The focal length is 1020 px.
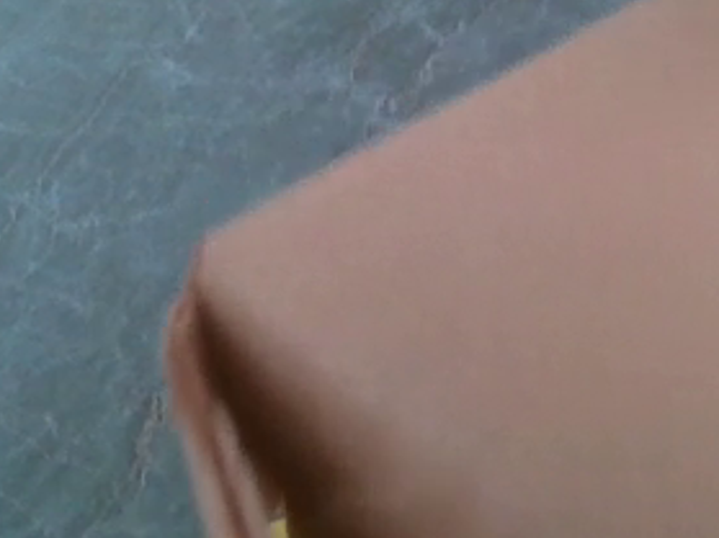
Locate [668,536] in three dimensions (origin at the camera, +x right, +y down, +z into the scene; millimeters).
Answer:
(15, 13, 48)

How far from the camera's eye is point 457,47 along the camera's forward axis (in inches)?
9.36

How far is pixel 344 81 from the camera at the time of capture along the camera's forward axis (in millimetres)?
234

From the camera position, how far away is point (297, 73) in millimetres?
238

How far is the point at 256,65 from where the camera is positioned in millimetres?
241

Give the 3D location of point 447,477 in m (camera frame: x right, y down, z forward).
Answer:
(0.005, 0.010, 0.052)

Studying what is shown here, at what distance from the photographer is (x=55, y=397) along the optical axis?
0.185 metres

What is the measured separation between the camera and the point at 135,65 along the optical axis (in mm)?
246

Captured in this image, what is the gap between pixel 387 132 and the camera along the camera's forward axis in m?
0.221

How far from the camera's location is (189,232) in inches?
8.18

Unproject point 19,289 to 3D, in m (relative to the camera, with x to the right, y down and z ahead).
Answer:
(-0.065, 0.004, 0.203)

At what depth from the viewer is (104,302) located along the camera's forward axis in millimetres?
198
